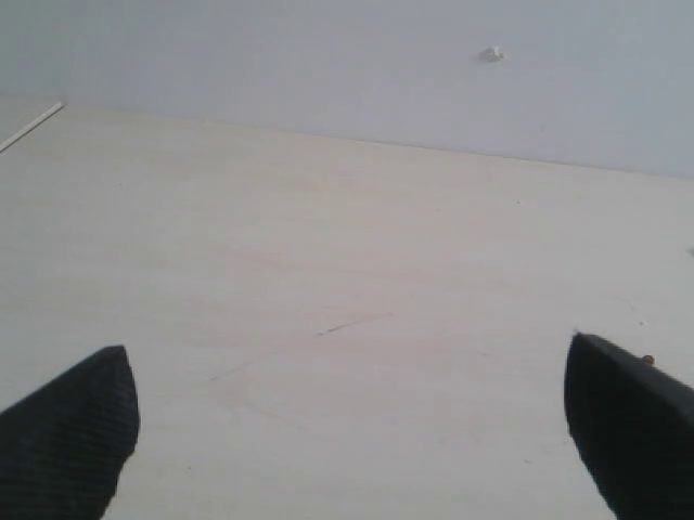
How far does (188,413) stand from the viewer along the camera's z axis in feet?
1.058

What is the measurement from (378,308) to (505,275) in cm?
13.1

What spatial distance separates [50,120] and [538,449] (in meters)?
0.633

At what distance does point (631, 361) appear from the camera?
101 millimetres

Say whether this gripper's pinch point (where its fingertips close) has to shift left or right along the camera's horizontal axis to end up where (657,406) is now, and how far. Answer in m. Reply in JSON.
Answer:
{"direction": "right", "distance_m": 0.049}

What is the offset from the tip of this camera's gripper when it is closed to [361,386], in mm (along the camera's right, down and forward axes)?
(9, 68, 234)

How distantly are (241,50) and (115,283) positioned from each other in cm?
35.2

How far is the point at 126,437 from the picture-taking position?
113 millimetres

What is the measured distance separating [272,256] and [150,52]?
352 millimetres

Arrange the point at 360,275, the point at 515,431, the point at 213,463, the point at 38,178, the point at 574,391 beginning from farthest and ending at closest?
the point at 38,178 > the point at 360,275 > the point at 515,431 > the point at 213,463 > the point at 574,391

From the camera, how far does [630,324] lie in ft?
1.427

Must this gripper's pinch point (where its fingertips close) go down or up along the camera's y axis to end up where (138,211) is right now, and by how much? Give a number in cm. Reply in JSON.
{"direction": "up", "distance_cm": 5.4}

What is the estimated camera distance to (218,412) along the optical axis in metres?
0.325

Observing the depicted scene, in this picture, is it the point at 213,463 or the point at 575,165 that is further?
the point at 575,165

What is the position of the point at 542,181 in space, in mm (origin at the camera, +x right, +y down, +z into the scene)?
(239, -66, 649)

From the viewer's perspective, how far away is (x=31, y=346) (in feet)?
1.161

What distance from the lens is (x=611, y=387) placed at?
0.101 metres

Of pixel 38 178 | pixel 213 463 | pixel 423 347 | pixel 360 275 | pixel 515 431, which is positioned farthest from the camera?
pixel 38 178

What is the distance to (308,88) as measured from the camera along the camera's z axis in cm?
66.5

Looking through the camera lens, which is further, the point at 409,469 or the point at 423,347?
the point at 423,347

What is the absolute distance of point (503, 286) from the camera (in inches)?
18.20

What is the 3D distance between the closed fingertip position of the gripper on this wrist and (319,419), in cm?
22.4

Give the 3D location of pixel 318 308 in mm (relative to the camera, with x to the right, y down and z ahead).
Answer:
(-21, 56, 414)

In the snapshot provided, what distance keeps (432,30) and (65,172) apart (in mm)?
425

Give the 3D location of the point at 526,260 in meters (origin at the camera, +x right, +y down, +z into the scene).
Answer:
(0.169, 0.023, 0.500)

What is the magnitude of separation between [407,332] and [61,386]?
0.324 meters

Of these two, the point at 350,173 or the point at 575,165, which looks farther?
the point at 575,165
